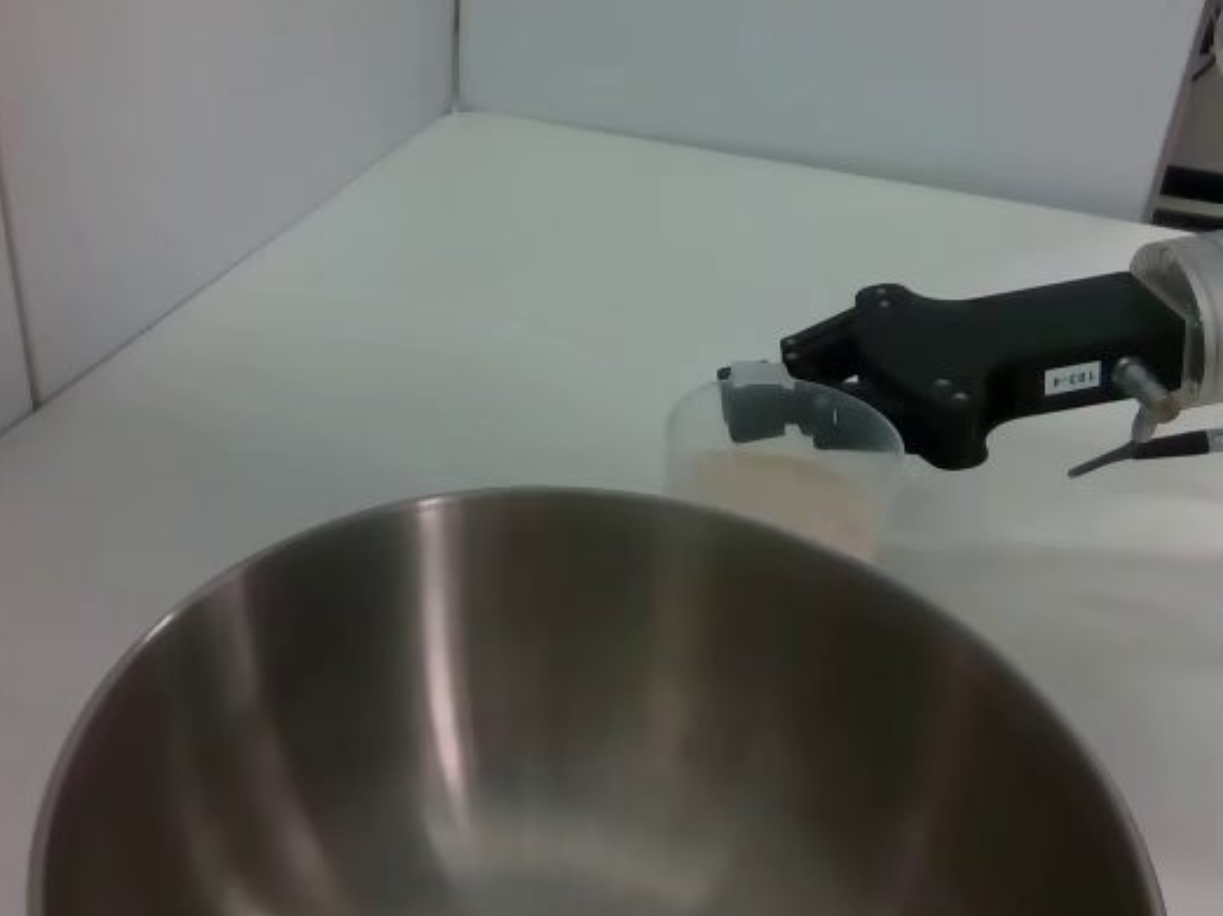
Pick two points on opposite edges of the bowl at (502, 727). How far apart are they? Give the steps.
Real size ~ 21.0 cm
Edges: (78, 726), (1062, 726)
Apparent size = 1062 - 78 = 984 px
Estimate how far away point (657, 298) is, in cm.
67.7
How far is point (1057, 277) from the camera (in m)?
0.701
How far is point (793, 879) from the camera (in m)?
0.368
